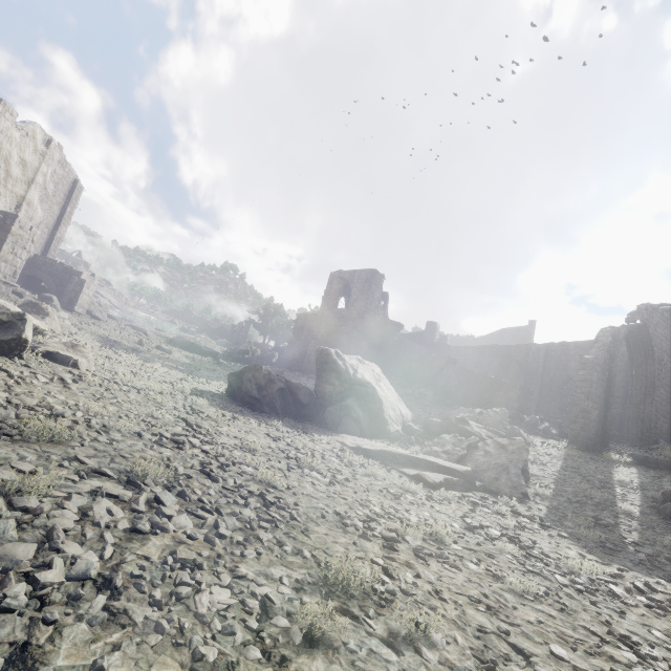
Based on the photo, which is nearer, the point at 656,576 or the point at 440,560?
the point at 440,560

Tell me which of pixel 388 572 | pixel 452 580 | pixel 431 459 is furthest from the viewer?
pixel 431 459

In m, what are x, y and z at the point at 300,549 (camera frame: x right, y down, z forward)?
(-0.32, 1.97, 3.09)

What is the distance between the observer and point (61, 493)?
2600 millimetres

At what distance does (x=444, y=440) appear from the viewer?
40.1ft

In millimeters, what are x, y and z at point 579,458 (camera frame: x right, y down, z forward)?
(8781, 4438, 12086)

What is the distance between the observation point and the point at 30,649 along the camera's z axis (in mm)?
1374

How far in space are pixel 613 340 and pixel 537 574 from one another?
14567 millimetres

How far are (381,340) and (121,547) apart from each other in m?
32.6

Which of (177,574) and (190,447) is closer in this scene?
(177,574)

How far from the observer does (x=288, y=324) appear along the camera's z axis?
240 feet

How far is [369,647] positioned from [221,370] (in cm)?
2755

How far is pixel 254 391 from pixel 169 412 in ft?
19.3

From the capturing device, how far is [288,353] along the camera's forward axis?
127 feet

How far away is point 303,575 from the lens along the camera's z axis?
2.66 metres

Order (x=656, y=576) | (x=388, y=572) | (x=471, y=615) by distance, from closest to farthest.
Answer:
1. (x=471, y=615)
2. (x=388, y=572)
3. (x=656, y=576)

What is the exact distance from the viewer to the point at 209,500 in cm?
346

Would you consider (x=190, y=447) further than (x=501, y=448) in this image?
No

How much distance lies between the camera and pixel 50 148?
2123 cm

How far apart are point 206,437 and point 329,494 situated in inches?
101

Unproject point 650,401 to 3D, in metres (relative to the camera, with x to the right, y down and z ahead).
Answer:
(14.61, 3.04, 15.56)

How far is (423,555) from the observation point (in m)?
3.76

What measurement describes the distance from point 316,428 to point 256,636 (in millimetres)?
10909
